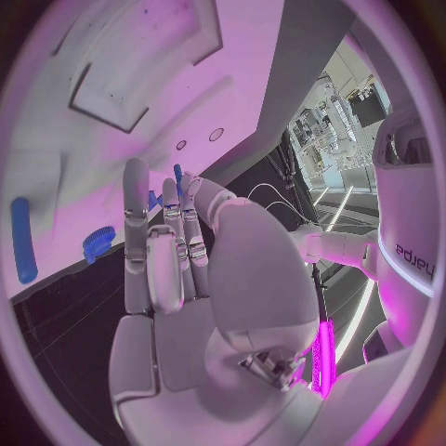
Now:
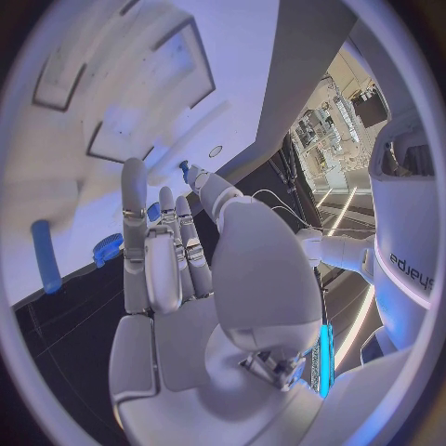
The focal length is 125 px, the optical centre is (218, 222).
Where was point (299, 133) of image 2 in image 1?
[296, 132]
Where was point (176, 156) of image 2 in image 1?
[173, 133]
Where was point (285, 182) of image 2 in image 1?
[284, 178]
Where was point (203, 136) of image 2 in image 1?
[203, 113]
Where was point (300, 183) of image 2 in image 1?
[297, 181]
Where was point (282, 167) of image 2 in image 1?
[281, 163]
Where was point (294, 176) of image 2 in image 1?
[292, 172]
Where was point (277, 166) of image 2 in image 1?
[275, 162]
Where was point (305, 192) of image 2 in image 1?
[302, 190]
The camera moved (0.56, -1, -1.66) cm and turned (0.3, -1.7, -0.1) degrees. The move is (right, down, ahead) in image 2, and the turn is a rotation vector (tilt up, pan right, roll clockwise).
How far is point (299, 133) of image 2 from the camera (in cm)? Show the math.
Match in image 1: (296, 132)
Lens distortion: too large to triangulate
Depth by eye ~ 237.6 cm
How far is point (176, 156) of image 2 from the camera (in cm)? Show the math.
Match in image 1: (173, 133)
Lens distortion: too large to triangulate
Depth by eye ~ 12.2 cm
